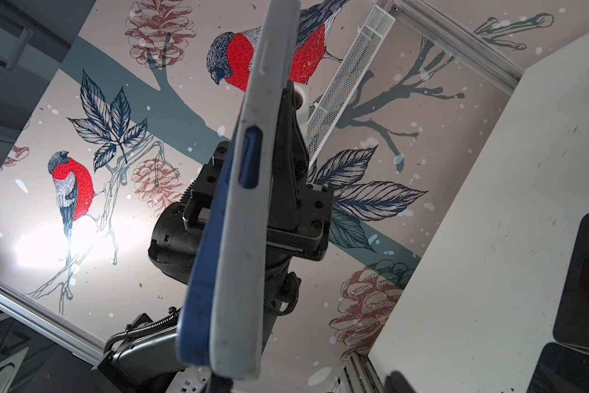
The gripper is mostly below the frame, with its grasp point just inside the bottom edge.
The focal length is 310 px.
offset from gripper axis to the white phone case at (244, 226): left: 1.6 cm, then up: 4.5 cm
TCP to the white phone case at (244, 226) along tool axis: 1.4 cm
